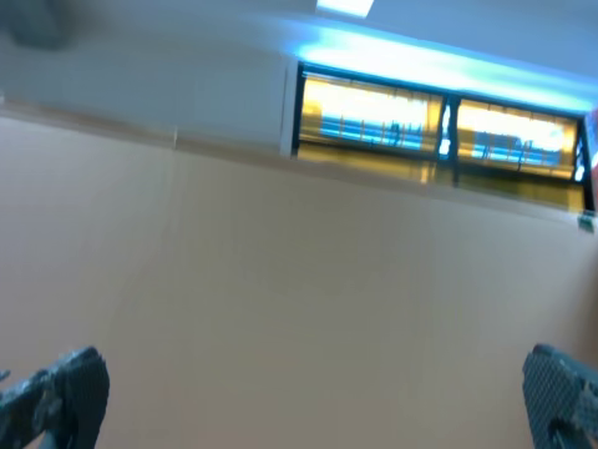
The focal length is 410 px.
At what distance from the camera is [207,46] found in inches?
94.82

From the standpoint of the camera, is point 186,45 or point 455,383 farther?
point 186,45

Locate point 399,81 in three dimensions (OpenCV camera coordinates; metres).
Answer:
(0.672, -0.952, 2.665)

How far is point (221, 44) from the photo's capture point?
95.73 inches

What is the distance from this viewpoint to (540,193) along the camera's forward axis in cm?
278.4

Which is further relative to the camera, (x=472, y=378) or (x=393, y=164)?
(x=393, y=164)

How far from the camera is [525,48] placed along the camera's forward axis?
2369 mm

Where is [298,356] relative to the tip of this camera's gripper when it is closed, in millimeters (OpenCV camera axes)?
(-4, 199, 621)

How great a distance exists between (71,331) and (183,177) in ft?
1.017

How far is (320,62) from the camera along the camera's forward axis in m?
2.544

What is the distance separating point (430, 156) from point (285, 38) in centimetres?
120.0

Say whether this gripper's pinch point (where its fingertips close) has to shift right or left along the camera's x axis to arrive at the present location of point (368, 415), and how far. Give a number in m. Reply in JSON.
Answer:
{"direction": "right", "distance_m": 0.121}

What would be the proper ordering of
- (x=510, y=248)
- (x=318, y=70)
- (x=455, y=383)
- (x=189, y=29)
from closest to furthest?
(x=455, y=383), (x=510, y=248), (x=189, y=29), (x=318, y=70)

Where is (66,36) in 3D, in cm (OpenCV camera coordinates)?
(-126.2, -102.1, 225.4)

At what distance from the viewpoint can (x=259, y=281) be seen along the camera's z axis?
0.735 m

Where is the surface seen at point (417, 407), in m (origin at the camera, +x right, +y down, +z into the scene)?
(0.223, 0.341, 0.740)

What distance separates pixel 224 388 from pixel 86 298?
0.880 feet

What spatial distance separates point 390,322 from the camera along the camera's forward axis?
0.766m

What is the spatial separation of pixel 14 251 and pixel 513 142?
2992mm

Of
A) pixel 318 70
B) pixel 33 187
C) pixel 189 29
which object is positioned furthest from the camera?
pixel 318 70

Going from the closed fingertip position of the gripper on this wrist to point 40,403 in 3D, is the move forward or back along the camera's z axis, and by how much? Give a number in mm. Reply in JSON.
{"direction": "back", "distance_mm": 21}

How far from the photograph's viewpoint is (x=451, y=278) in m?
0.814

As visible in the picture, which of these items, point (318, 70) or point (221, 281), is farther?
point (318, 70)

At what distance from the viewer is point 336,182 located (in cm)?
81.4

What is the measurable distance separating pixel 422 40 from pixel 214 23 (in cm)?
117.5

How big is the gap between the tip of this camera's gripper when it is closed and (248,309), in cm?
64.1

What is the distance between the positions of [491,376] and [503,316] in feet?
0.410
